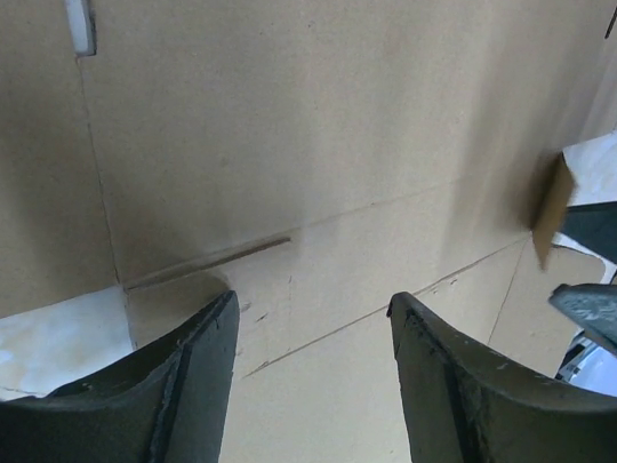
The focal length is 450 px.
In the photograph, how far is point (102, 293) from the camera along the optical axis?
4.86 inches

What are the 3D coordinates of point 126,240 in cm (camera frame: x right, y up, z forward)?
(-4.9, -0.3, 12.1)

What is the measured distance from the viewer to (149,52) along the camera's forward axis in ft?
0.342

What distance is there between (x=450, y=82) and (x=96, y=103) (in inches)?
5.13

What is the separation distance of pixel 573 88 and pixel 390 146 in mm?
142

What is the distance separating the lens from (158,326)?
14.0 cm

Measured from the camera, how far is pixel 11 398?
12.0 cm

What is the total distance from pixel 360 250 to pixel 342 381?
0.080 metres

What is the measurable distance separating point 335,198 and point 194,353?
8.5 centimetres

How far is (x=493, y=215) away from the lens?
24.9 centimetres

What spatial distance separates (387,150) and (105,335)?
0.116 metres

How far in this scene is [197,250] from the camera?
137 mm

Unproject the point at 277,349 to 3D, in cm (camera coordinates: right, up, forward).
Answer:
(-1.3, -4.8, 18.3)

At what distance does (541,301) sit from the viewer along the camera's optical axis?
37.2cm

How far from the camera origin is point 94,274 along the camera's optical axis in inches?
4.71

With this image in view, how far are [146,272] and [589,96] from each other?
0.866 ft

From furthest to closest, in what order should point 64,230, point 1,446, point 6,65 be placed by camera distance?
1. point 64,230
2. point 6,65
3. point 1,446

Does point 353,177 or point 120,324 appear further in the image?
point 353,177

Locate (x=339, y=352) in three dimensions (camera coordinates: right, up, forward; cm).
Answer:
(1.5, -5.9, 21.4)

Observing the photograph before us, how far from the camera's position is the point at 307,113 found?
0.459 feet

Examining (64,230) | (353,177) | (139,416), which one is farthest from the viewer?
(353,177)

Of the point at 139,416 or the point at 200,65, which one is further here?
the point at 200,65

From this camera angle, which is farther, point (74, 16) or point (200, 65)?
point (200, 65)
